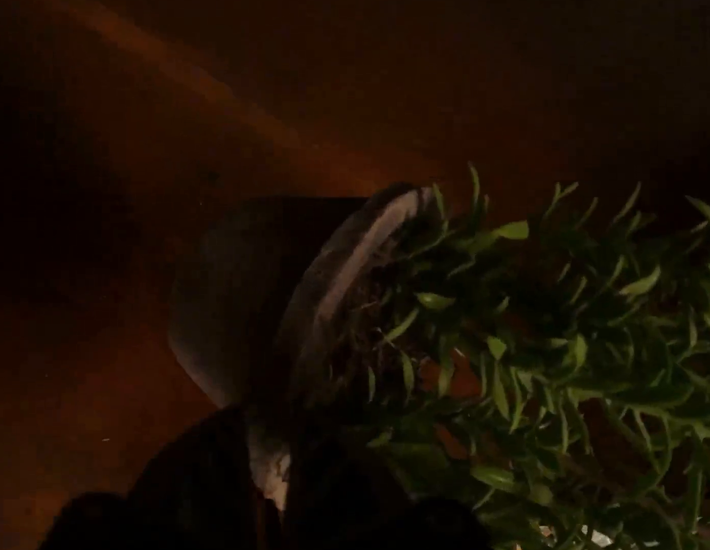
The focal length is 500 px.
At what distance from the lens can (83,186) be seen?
187 mm

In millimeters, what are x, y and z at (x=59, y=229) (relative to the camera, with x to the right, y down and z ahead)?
(-112, -18, 173)

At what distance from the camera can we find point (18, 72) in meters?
0.172

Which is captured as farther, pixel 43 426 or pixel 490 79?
pixel 490 79

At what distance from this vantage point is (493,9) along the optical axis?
0.252 metres

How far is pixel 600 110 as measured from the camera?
34.0cm

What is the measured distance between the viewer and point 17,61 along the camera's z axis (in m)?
0.173

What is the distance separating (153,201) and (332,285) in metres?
0.136

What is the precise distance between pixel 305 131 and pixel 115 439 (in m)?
0.229

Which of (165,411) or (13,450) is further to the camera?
(165,411)

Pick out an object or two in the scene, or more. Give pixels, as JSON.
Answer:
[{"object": "pot", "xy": [233, 295]}]

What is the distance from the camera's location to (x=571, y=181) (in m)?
0.433

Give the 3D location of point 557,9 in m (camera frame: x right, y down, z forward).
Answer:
(0.107, -0.136, 0.255)

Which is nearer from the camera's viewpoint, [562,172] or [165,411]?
[165,411]

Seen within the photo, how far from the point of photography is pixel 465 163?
1.278 feet

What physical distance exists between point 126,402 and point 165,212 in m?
0.090

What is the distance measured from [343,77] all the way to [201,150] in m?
0.095

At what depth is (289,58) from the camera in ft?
0.878
